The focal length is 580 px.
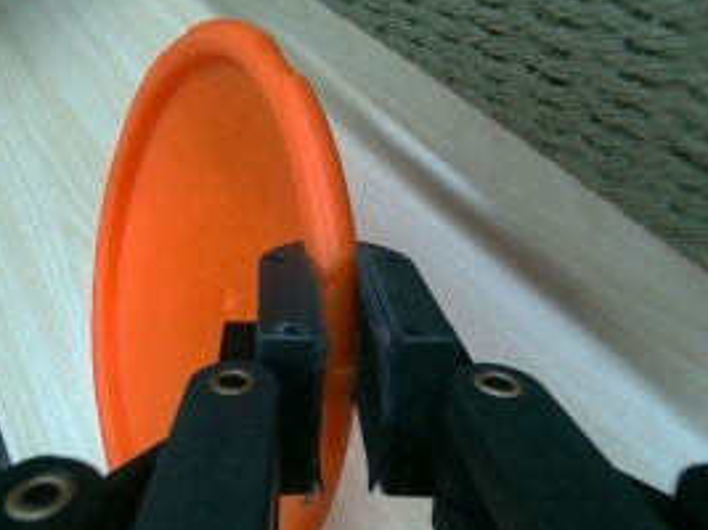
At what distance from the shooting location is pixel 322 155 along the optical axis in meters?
0.103

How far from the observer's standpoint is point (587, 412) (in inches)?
7.64

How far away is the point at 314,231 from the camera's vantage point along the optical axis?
0.097 meters

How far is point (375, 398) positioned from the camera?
82 millimetres

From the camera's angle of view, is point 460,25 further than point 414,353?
Yes

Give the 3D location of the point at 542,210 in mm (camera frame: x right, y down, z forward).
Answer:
(69, -20, 225)

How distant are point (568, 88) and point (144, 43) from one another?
0.243 m

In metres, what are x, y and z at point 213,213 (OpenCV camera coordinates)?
(-0.050, -0.018, 0.198)

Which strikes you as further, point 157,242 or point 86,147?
point 86,147

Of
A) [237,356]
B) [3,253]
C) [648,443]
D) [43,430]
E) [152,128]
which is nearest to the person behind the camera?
[237,356]

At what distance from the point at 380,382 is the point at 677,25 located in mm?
124

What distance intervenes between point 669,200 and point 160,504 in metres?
0.186

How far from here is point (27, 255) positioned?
10.86 inches

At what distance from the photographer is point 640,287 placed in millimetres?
207

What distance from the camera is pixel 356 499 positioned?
196mm

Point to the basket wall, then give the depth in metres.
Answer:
(640, 88), 0.170 metres

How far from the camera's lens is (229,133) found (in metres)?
0.185
